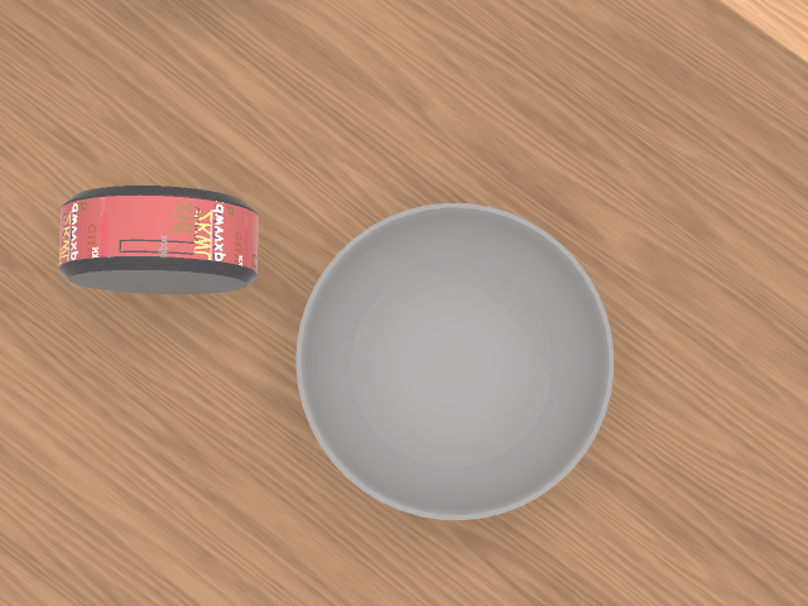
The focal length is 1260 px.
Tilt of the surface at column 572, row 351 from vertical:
47 deg
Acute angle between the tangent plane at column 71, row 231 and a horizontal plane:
50 deg
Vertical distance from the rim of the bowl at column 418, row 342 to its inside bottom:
1.4 in
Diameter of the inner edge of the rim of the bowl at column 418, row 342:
5.3 in
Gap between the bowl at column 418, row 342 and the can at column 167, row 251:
1.0 in
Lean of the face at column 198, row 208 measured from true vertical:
57 deg
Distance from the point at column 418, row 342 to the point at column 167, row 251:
5.2 in
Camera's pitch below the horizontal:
83 deg
